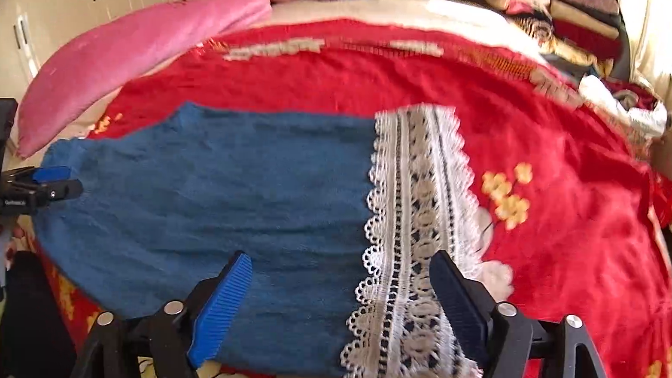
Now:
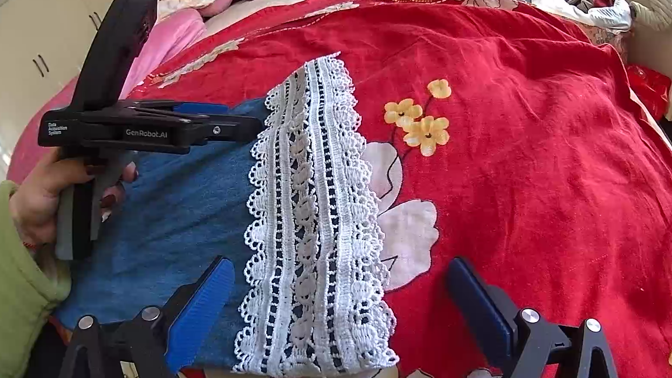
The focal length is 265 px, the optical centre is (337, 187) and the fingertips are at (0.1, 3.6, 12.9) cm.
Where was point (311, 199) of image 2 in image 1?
[435, 243]
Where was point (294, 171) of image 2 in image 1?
[415, 210]
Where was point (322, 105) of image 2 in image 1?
[444, 158]
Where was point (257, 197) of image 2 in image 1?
[376, 224]
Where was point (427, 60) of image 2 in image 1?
[515, 142]
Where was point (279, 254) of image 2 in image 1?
[395, 282]
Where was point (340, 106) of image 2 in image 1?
[460, 166]
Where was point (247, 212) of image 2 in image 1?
[363, 235]
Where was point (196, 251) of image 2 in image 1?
[291, 257]
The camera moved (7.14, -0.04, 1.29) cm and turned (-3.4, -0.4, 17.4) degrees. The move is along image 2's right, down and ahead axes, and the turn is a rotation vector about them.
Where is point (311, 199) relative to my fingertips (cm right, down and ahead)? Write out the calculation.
Match in image 1: (435, 243)
Lens distortion: small
With the camera's turn undone = (435, 243) rotated by (3.4, 0.4, -17.4) degrees = (446, 195)
Disparity in x = 446 - 311 = 135 px
Pixels from centre = 446 - 337 = 109 px
Depth = (focal length × move right - pixels from centre × move ahead) / disparity = (265 × 7.14 - 109 × 1.29) / 135 = (1892.1 - 140.61) / 135 = 1751.49 / 135 = 13.0 cm
Right of the camera = (x - centre x) × depth / focal length = (311 - 337) × 13.0 / 265 = -1.3 cm
Down from the camera = (y - centre y) × depth / focal length = (199 - 187) × 13.0 / 265 = 0.6 cm
From the fingertips = (right, down, depth) - fingertips = (-1.3, 0.6, 13.0) - (0.1, 3.6, 12.9) = (-1.4, -3.0, 0.1) cm
Between the fingers? no
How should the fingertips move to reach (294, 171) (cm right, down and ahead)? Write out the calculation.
Match in image 1: (415, 210)
Lens distortion: small
With the camera's turn undone = (415, 210) rotated by (3.4, 0.4, -17.4) degrees = (418, 170)
Disparity in x = 418 - 294 = 124 px
Pixels from centre = 418 - 337 = 81 px
Depth = (focal length × move right - pixels from centre × move ahead) / disparity = (265 × 7.14 - 81 × 1.29) / 124 = (1892.1 - 104.49) / 124 = 1787.61 / 124 = 14.4 cm
Right of the camera = (x - centre x) × depth / focal length = (294 - 337) × 14.4 / 265 = -2.3 cm
Down from the camera = (y - centre y) × depth / focal length = (171 - 187) × 14.4 / 265 = -0.9 cm
From the fingertips = (right, down, depth) - fingertips = (-2.3, -0.9, 14.4) - (0.1, 3.6, 12.9) = (-2.4, -4.5, 1.5) cm
Between the fingers? no
